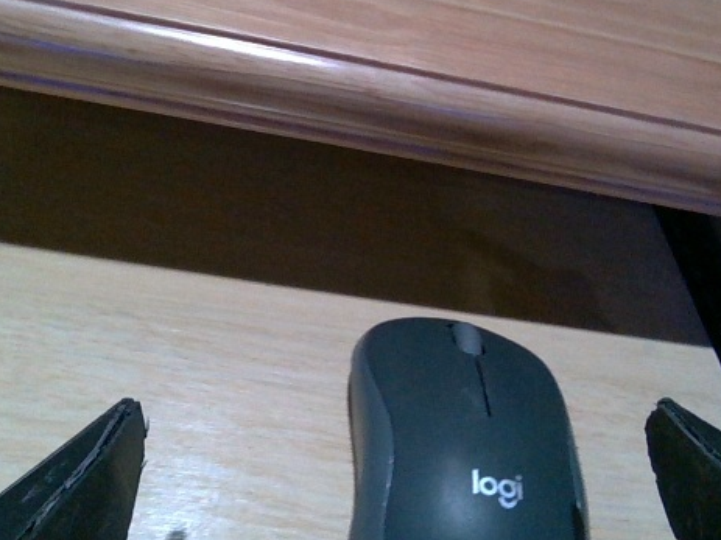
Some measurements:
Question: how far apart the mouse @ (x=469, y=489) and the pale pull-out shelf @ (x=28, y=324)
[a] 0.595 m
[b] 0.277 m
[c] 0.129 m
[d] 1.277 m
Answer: c

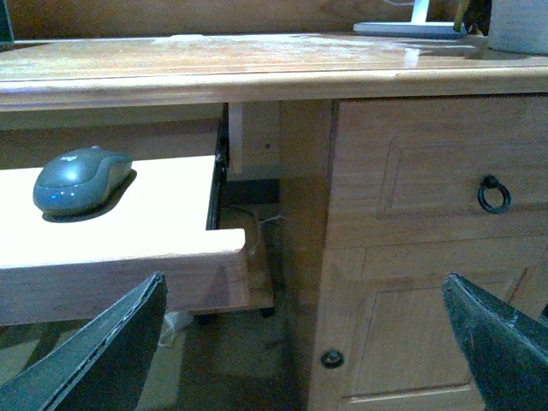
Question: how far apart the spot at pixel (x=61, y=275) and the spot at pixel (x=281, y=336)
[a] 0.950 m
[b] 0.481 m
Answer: a

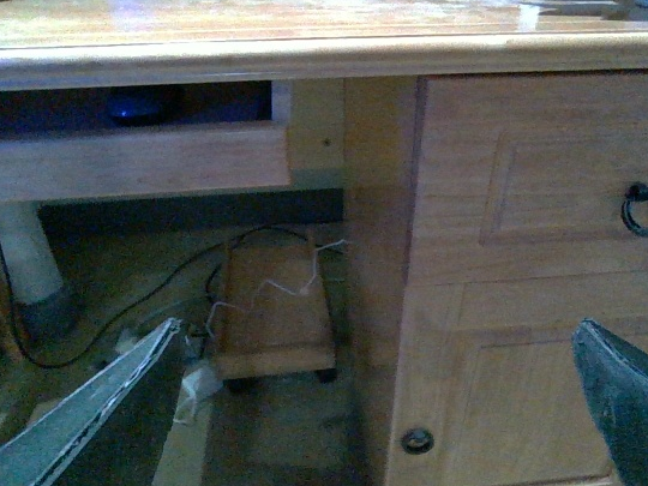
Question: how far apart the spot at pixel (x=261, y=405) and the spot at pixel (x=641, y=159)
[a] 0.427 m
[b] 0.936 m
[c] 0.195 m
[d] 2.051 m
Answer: b

